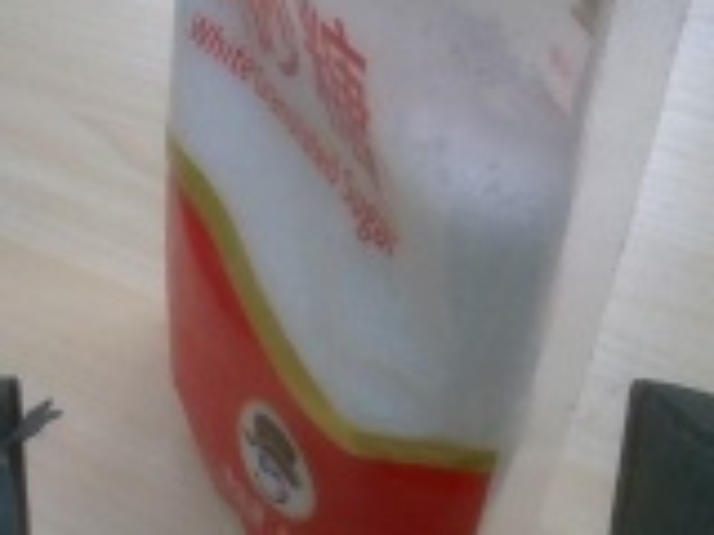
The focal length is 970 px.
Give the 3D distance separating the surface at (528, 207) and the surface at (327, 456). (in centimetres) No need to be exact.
5 centimetres
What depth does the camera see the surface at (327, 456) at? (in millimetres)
149 millimetres
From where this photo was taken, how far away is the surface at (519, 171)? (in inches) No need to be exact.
4 inches
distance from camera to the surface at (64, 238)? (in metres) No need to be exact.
0.27 metres
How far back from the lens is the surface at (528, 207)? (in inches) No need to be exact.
5 inches
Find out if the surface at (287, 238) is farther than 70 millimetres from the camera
Yes
